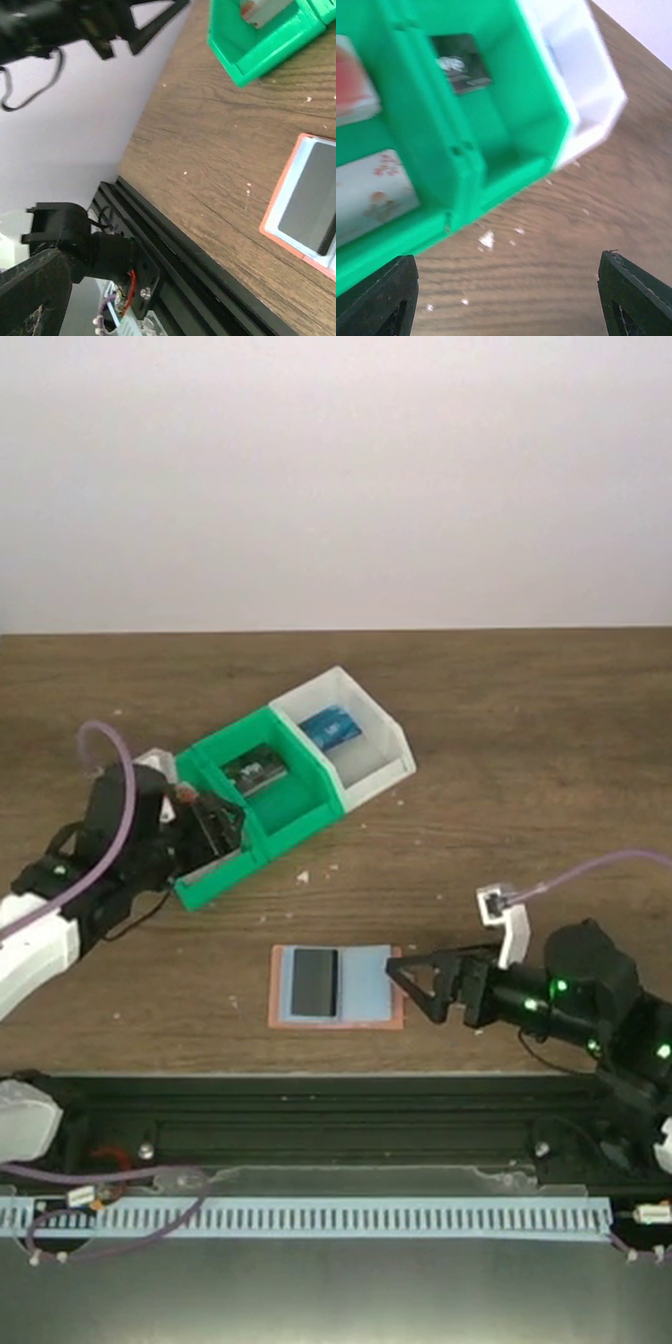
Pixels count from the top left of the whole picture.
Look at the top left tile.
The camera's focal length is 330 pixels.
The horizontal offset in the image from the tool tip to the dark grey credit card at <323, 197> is 3.3 inches to the right.
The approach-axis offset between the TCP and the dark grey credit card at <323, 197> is 6.1 inches.
